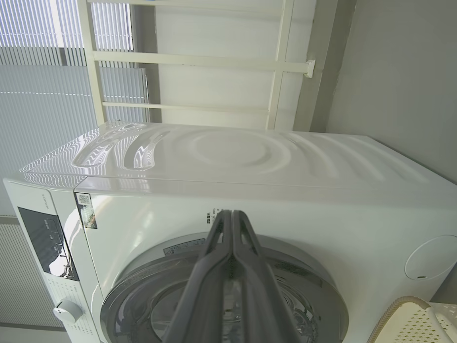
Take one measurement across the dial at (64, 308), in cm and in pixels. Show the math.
True size ≈ 5.3 cm
Endpoints: (58, 302), (77, 320)
Size in the image = √((77 − 58)² + (320 − 302)²) = 26 px
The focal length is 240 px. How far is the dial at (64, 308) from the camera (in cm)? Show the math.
Distance from the camera = focal length × true size / size in the image = 240 × 5.3 / 26 = 48.9 cm
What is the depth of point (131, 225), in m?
0.387
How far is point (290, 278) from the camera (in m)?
0.398
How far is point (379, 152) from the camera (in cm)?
62.5
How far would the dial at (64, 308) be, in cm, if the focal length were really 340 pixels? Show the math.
Distance from the camera = focal length × true size / size in the image = 340 × 5.3 / 26 = 69.3 cm
